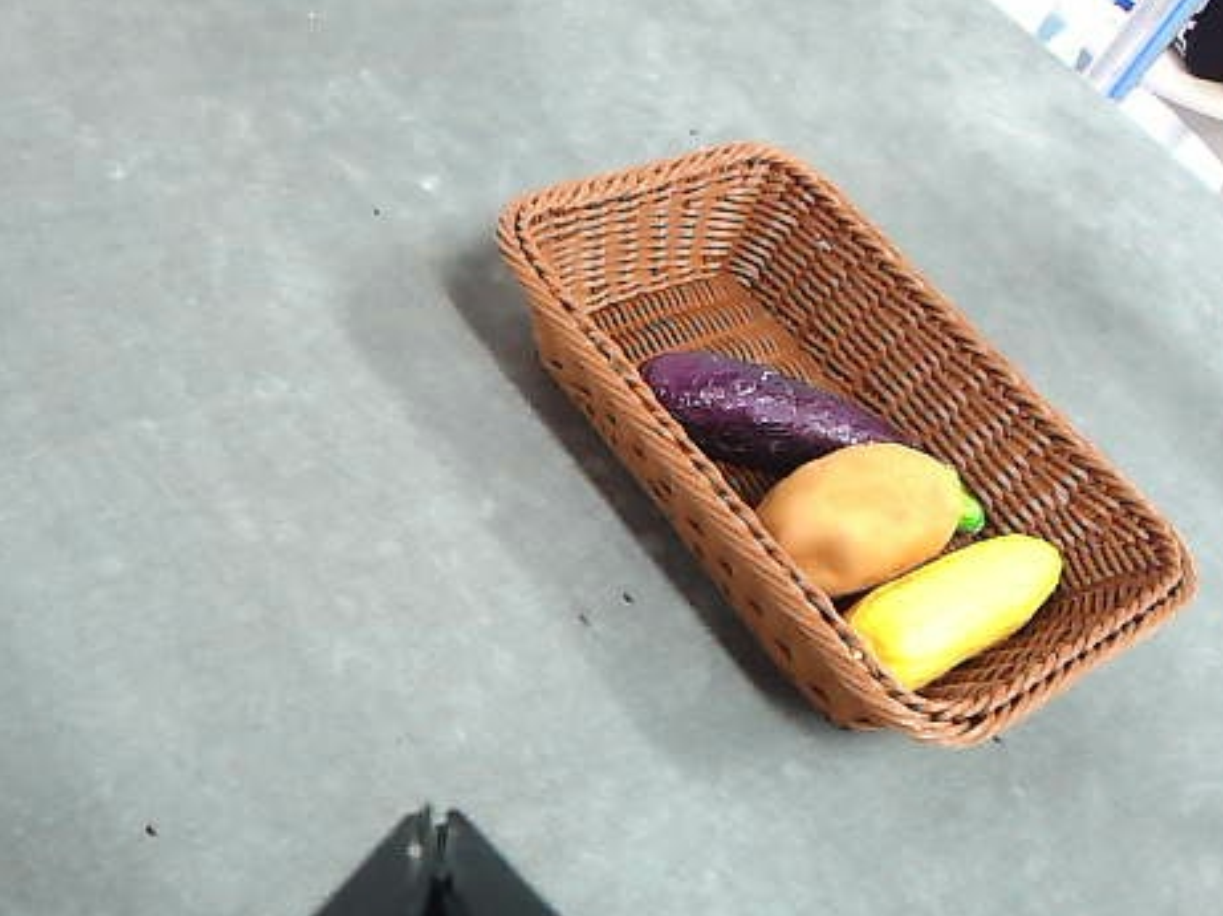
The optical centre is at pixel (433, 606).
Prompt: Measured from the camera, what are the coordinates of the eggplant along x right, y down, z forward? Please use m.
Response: (0.139, -0.086, 0.516)

